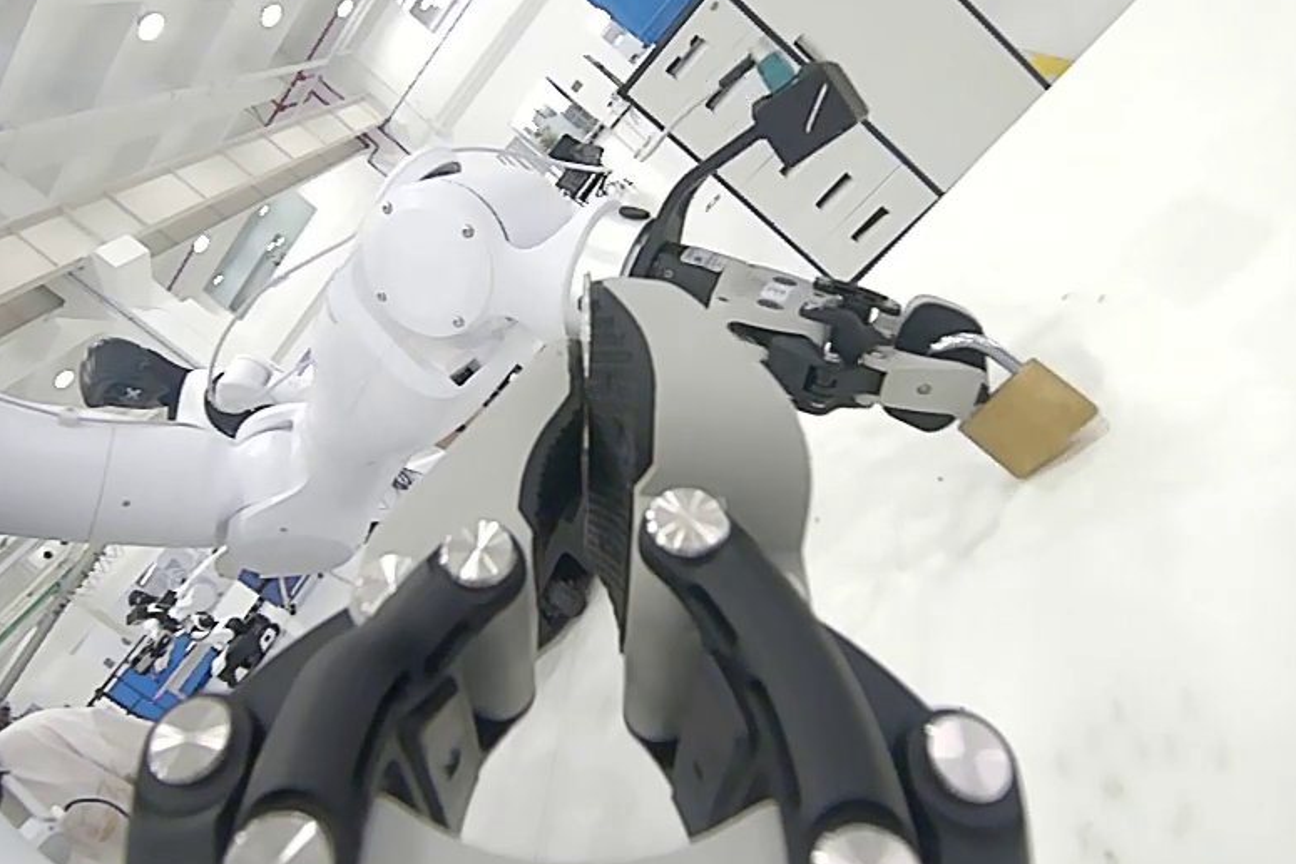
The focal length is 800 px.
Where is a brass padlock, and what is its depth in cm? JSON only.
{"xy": [1034, 413], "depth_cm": 32.2}
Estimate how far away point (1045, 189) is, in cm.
46.2
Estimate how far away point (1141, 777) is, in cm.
21.4
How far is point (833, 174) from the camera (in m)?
2.185
